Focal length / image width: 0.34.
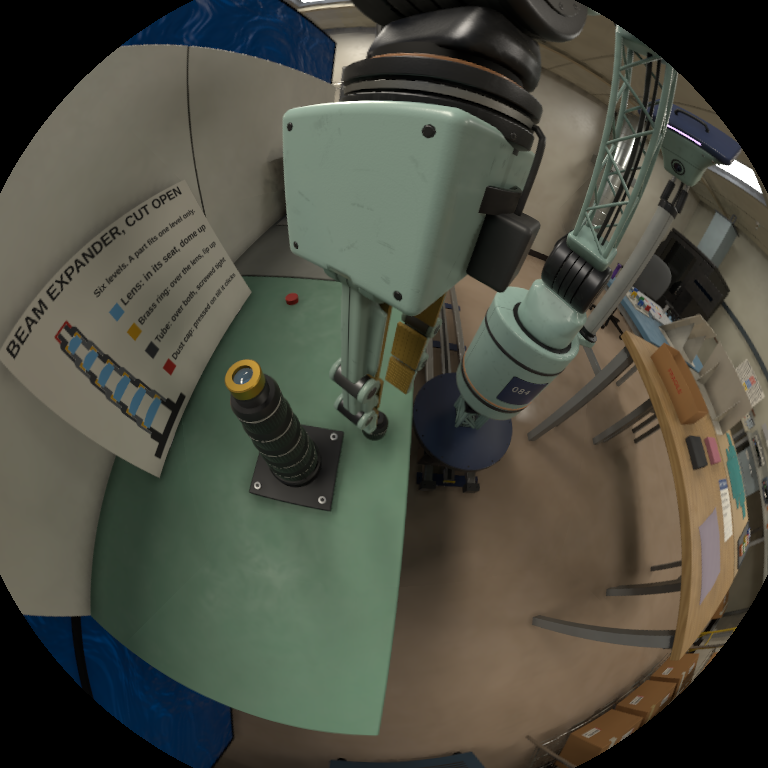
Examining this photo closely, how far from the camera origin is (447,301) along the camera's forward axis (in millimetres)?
1989

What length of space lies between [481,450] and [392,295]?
3.506 ft

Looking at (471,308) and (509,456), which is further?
(471,308)

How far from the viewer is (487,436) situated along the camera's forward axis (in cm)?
106.6

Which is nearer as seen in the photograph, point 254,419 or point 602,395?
point 254,419

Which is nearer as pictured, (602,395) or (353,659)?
(353,659)

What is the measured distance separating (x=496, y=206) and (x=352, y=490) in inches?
12.75

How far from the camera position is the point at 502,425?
3.626ft

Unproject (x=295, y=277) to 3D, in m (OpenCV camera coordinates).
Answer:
(-0.209, -0.252, 0.551)

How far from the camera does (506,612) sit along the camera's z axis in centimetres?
81.1

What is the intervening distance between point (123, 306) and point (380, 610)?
0.523m

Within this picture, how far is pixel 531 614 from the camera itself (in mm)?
790

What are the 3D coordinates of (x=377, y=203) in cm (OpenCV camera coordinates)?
(-0.2, -5.8, 6.9)

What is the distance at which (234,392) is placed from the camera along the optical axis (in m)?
0.144

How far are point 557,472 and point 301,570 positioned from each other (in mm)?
1566

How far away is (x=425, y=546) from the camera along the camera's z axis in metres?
1.007

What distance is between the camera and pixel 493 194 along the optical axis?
7.3 centimetres

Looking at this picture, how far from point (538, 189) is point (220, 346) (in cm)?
369.8

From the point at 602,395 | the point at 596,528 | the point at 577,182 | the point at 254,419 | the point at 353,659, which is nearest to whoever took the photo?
the point at 254,419

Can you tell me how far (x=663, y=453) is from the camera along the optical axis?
1.394 m

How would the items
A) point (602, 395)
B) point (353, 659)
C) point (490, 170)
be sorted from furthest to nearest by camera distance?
point (602, 395), point (353, 659), point (490, 170)

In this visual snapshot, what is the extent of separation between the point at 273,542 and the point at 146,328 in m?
0.350

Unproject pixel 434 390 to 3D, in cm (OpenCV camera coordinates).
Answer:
(23.2, 3.0, 117.0)
